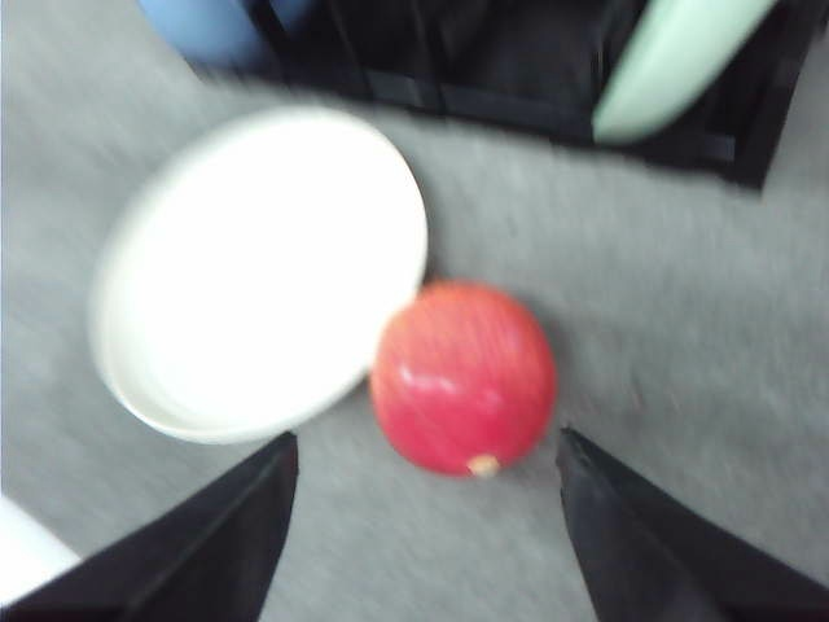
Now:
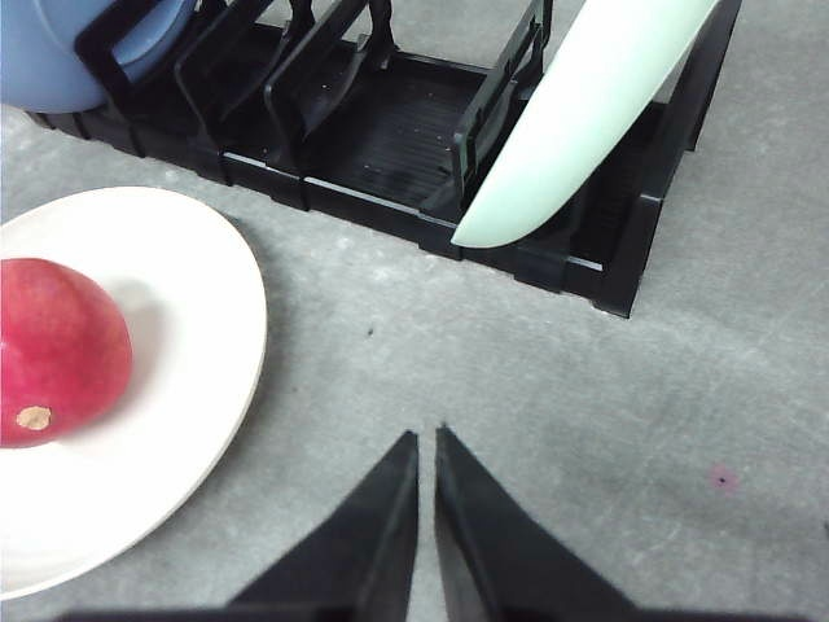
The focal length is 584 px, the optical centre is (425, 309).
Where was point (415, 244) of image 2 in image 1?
[547, 151]
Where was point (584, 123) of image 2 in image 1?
out of view
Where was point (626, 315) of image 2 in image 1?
[757, 191]
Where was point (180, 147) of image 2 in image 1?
[330, 84]
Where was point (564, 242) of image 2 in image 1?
[698, 129]
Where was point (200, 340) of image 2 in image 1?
[367, 246]
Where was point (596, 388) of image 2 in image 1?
[730, 257]
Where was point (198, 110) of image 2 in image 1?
[351, 47]
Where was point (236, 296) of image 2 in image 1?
[393, 207]
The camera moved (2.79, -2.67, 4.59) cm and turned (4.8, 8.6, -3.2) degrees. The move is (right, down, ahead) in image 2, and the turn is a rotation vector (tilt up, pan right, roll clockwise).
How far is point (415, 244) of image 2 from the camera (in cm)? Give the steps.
Match in image 1: (547, 151)
Lens distortion: small
Without the rotation = (547, 151) rotated by (-4.8, -8.6, 3.2) degrees = (463, 210)
Disparity in x = 463 - 415 = 48 px
Pixels from centre = 463 - 425 = 38 px
Depth = (focal length · move right - pixels from centre · move ahead) / disparity = (584 · 2.79 - 38 · 4.59) / 48 = (1629.36 - 174.42) / 48 = 1454.94 / 48 = 30.3 cm
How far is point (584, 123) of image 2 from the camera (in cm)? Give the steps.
Match in image 1: out of view, so can't triangulate
Depth by eye ≈ 15.6 cm
